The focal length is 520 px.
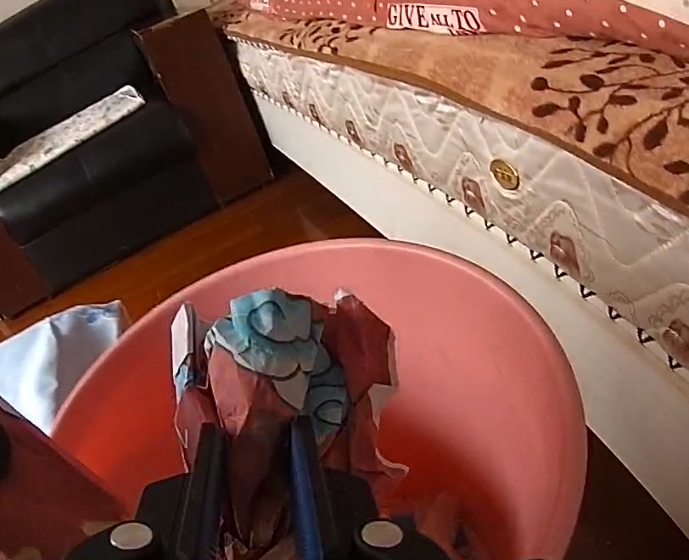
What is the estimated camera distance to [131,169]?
124.0 cm

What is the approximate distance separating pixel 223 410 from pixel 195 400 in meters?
0.011

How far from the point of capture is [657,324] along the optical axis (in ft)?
1.317

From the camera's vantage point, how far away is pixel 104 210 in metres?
1.267

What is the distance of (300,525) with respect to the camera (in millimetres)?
85

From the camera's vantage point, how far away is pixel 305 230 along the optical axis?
1.275 metres

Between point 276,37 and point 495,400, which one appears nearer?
point 495,400

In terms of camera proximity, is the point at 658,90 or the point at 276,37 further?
the point at 276,37

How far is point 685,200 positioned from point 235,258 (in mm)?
1076

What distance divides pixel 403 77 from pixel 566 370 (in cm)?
51.9

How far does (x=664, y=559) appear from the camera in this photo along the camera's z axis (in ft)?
1.556

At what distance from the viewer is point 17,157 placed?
1209mm

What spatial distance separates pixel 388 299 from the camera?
26.6cm

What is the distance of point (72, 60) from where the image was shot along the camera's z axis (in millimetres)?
1462

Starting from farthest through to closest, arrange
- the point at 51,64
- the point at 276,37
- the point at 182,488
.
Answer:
the point at 51,64 > the point at 276,37 > the point at 182,488

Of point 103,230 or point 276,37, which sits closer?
point 276,37

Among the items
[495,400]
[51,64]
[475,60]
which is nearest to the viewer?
[495,400]

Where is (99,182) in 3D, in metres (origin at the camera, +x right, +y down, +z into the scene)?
(-0.613, -0.257, 1.210)

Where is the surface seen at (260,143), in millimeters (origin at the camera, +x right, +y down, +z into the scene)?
(-223, -378, 1401)

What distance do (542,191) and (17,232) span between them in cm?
124.4

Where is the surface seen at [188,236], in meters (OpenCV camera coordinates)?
(-0.423, -0.122, 1.386)

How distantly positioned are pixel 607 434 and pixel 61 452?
23.14 inches

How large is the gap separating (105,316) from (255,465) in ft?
0.850
